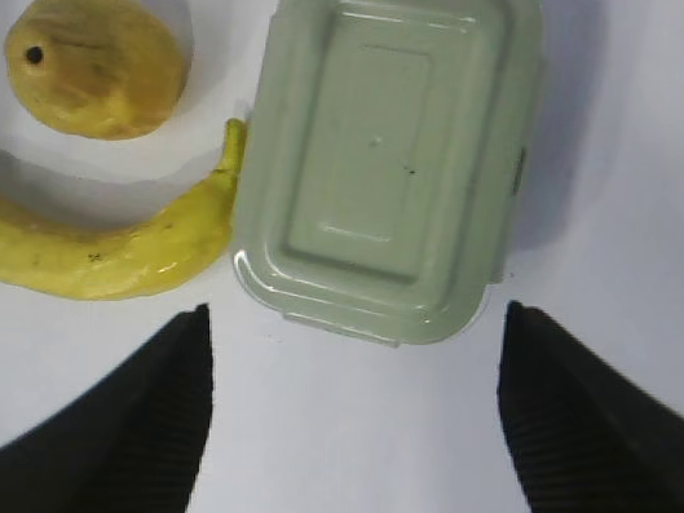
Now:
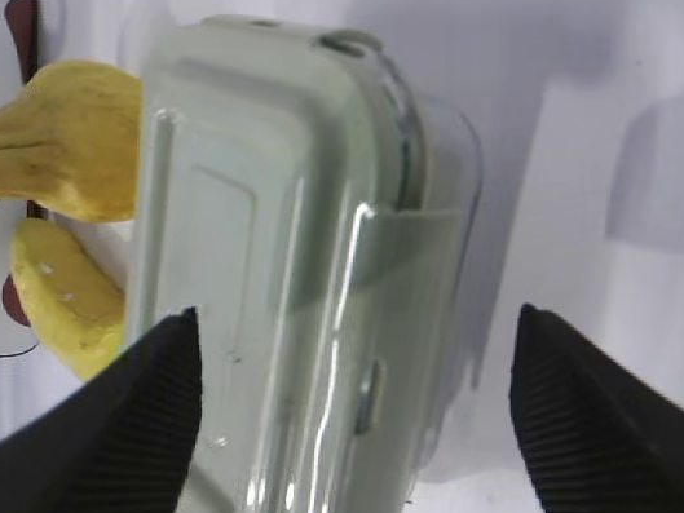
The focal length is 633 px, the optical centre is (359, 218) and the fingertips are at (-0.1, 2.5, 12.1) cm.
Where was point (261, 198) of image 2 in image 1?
[440, 57]
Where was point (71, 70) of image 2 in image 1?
out of view
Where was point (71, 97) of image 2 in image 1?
[112, 11]
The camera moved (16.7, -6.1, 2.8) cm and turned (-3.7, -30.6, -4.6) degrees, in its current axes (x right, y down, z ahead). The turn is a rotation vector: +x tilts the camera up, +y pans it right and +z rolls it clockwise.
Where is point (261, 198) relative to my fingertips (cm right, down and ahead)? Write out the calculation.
Match in image 1: (440, 57)
Lens distortion: small
Corrected for the turn = (440, 57) rotated by (3.7, 30.6, 4.6) degrees = (879, -13)
Shift in x = 879 - 261 = 618 px
Pixels from centre = 879 - 359 = 520 px
Depth = (focal length * move right - pixels from centre * move ahead) / shift = (633 * 16.7 - 520 * 2.8) / 618 = (10571.1 - 1456) / 618 = 9115.1 / 618 = 14.7 cm
Right of the camera = (x - centre x) * depth / focal length = (261 - 359) * 14.7 / 633 = -2.3 cm
Down from the camera = (y - centre y) * depth / focal length = (198 - 218) * 14.7 / 633 = -0.5 cm
Offset = (right, down, depth) - fingertips = (-2.3, -0.5, 14.7) - (-0.1, 2.5, 12.1) = (-2.2, -3.0, 2.6) cm
Between the fingers? no
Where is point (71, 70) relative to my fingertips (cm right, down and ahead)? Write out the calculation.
Match in image 1: out of view, so can't triangulate
Estimated depth ≈ 26.2 cm
Right of the camera = (x - centre x) * depth / focal length = (71 - 359) * 26.2 / 633 = -11.9 cm
Down from the camera = (y - centre y) * depth / focal length = (70 - 218) * 26.2 / 633 = -6.1 cm
Offset = (right, down, depth) - fingertips = (-11.9, -6.1, 26.2) - (-0.1, 2.5, 12.1) = (-11.8, -8.6, 14.1) cm
Between the fingers? no
